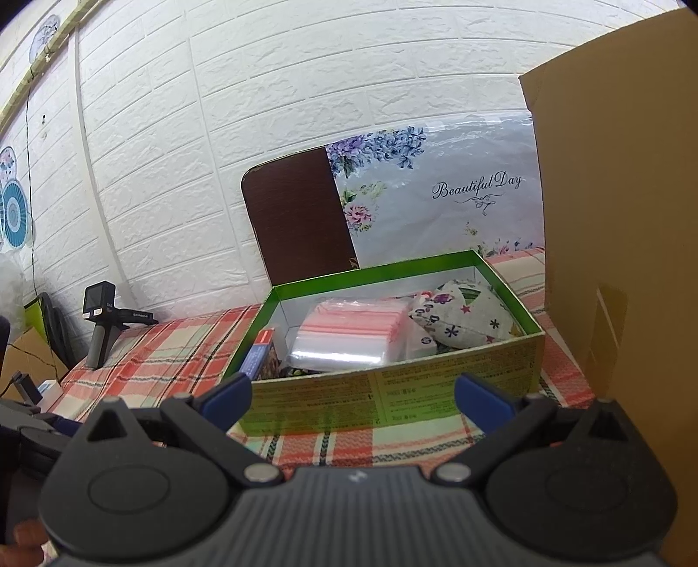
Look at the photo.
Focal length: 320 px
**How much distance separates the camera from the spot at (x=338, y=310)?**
12.6 in

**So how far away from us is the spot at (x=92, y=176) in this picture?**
20.5 in

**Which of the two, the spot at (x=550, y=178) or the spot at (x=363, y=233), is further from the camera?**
the spot at (x=363, y=233)

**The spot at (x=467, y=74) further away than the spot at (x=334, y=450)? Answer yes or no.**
yes

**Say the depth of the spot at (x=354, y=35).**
16.5 in

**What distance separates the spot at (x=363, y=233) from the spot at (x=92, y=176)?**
24.7 in

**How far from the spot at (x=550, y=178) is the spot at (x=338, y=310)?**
9.8 in

